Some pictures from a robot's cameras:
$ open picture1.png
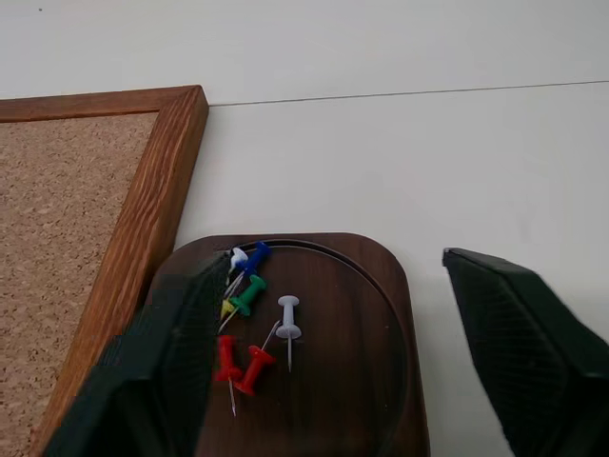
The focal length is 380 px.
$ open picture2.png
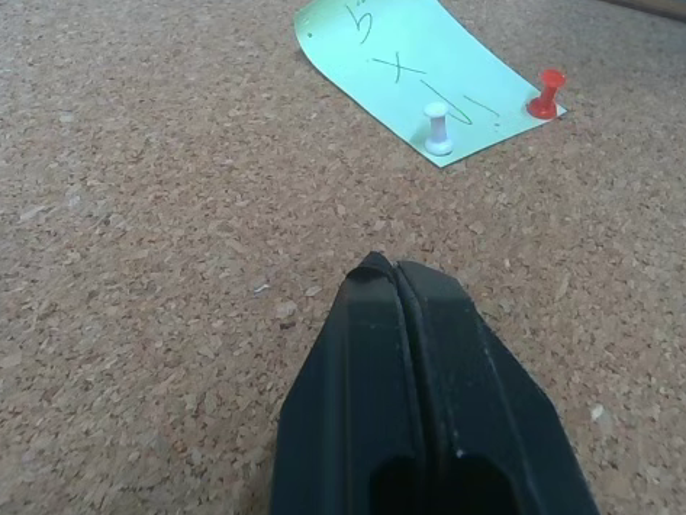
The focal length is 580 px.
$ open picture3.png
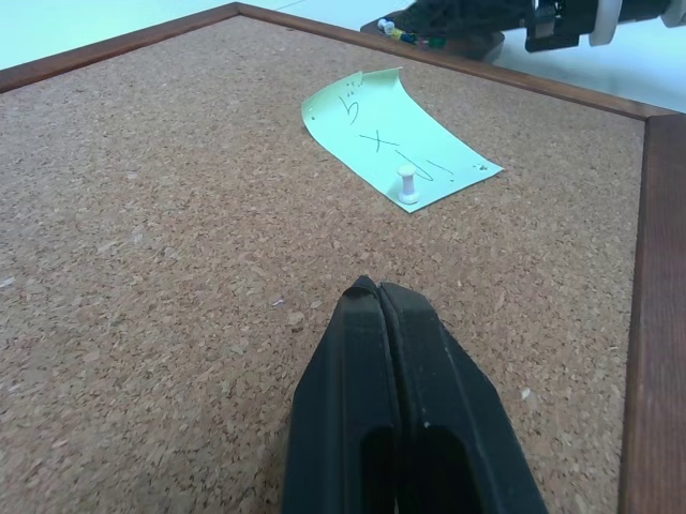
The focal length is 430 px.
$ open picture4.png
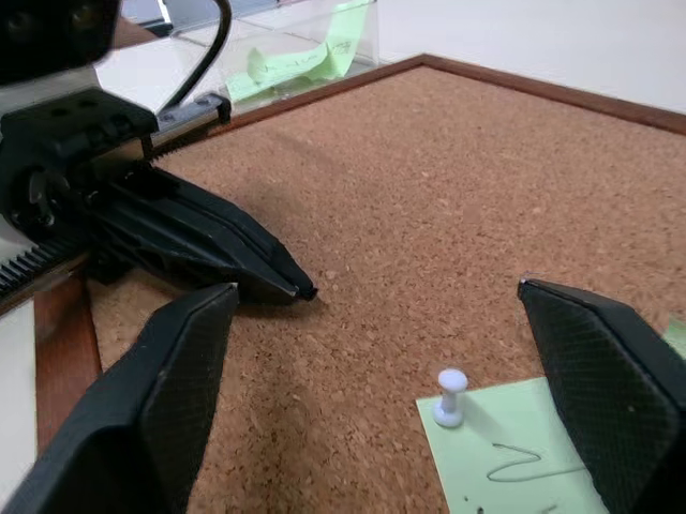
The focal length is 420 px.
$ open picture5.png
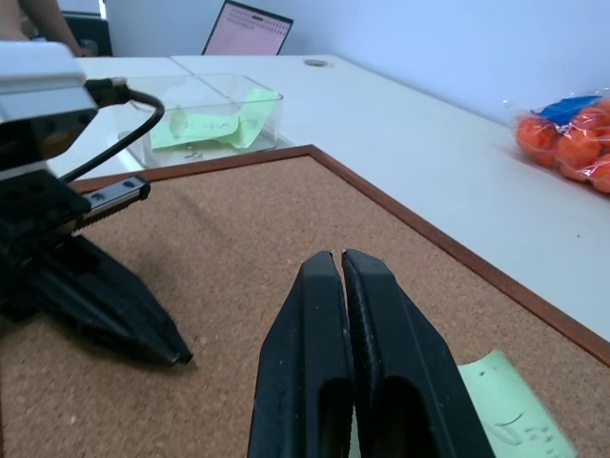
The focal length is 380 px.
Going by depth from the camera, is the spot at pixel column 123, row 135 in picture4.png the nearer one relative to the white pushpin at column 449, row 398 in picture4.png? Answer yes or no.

no

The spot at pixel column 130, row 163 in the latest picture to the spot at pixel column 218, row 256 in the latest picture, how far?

0.149 m

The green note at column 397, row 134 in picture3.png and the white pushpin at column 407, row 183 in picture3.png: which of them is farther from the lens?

The green note is the farther one.

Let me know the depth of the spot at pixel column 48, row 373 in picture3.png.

Its depth is about 0.093 m.

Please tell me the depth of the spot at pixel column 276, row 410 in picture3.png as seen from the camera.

Depth: 0.091 m.

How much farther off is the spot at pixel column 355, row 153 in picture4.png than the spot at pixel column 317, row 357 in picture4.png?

About 0.099 m further away.

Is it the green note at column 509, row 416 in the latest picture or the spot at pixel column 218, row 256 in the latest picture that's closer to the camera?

The green note at column 509, row 416 in the latest picture is closer to the camera.

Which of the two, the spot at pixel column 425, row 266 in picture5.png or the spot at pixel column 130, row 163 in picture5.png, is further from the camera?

It's the spot at pixel column 130, row 163 in picture5.png.

